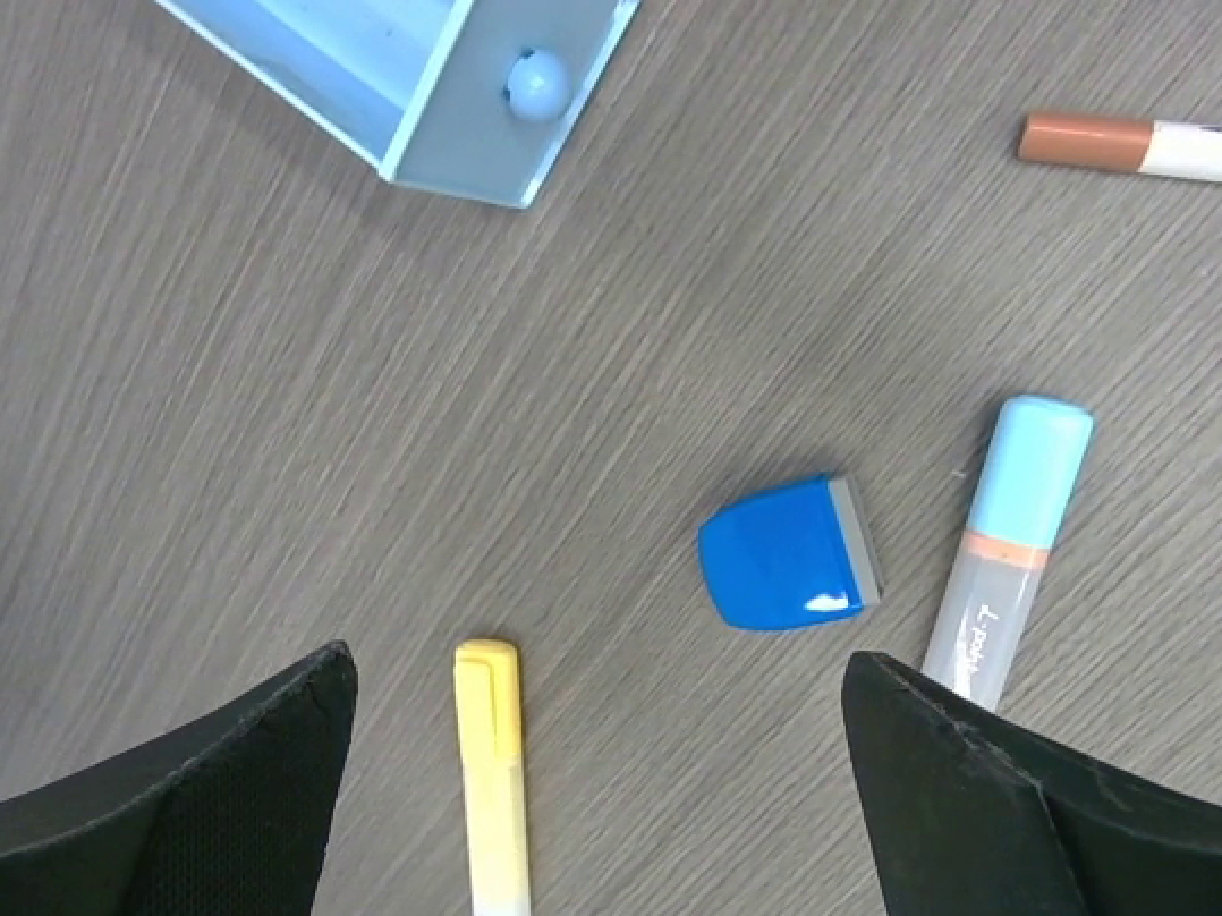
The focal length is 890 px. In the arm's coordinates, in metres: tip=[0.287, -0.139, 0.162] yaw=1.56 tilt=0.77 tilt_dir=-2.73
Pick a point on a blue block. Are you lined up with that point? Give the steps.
Blue block: pixel (787, 554)
Spot straight below the gripper: (769, 537)
Gap right in the image ≈ 0.006 m
Gap up in the image ≈ -0.005 m
Image right, in the arm's axes = (cos(yaw), sin(yaw)) = (cos(1.56), sin(1.56)) = (0.011, 1.000)
Image up, in the arm's axes = (-sin(yaw), cos(yaw)) = (-1.000, 0.011)
Move = gap right × image right + gap up × image up = 0.006 × (0.011, 1.000) + (-0.005) × (-1.000, 0.011) = (0.005, 0.006) m
New position = tip + move = (0.287, -0.139) + (0.005, 0.006) = (0.292, -0.133) m
Length of the move = √(0.005² + 0.006²) = 0.008 m
Lined up (within 0.02 m)? 0.008 < 0.02, so yes
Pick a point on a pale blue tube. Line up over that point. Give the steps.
Pale blue tube: pixel (1005, 554)
Spot straight below the gripper: (769, 537)
Gap right in the image ≈ 0.066 m
Gap up in the image ≈ -0.001 m
Image right, in the arm's axes = (cos(yaw), sin(yaw)) = (cos(1.56), sin(1.56)) = (0.011, 1.000)
Image up, in the arm's axes = (-sin(yaw), cos(yaw)) = (-1.000, 0.011)
Move = gap right × image right + gap up × image up = 0.066 × (0.011, 1.000) + (-0.001) × (-1.000, 0.011) = (0.002, 0.066) m
New position = tip + move = (0.287, -0.139) + (0.002, 0.066) = (0.289, -0.073) m
Length of the move = √(0.002² + 0.066²) = 0.066 m
Already lined up (within 0.02 m)? 0.066 ≥ 0.02, so no
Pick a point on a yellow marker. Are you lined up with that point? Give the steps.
Yellow marker: pixel (490, 787)
Spot straight below the gripper: (769, 537)
Gap right in the image ≈ -0.102 m
Gap up in the image ≈ -0.102 m
Image right, in the arm's axes = (cos(yaw), sin(yaw)) = (cos(1.56), sin(1.56)) = (0.011, 1.000)
Image up, in the arm's axes = (-sin(yaw), cos(yaw)) = (-1.000, 0.011)
Move = gap right × image right + gap up × image up = -0.102 × (0.011, 1.000) + (-0.102) × (-1.000, 0.011) = (0.101, -0.103) m
New position = tip + move = (0.287, -0.139) + (0.101, -0.103) = (0.388, -0.242) m
Length of the move = √(0.101² + (-0.103)²) = 0.144 m
Lined up (within 0.02 m)? 0.144 ≥ 0.02, so no
